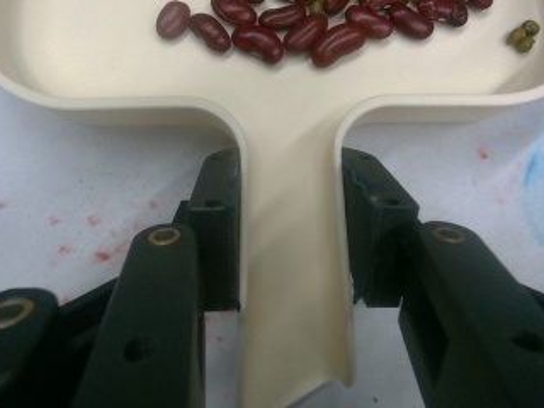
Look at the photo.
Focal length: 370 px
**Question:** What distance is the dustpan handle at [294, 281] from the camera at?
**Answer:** The dustpan handle at [294, 281] sits 9.7 centimetres from the camera.

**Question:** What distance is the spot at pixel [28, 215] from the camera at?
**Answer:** The spot at pixel [28, 215] sits 11.3 centimetres from the camera.

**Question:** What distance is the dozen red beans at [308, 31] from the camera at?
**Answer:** The dozen red beans at [308, 31] sits 10.5 centimetres from the camera.

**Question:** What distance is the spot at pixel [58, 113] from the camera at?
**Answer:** The spot at pixel [58, 113] sits 9.0 centimetres from the camera.

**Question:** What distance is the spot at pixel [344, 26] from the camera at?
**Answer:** The spot at pixel [344, 26] sits 10.6 centimetres from the camera.

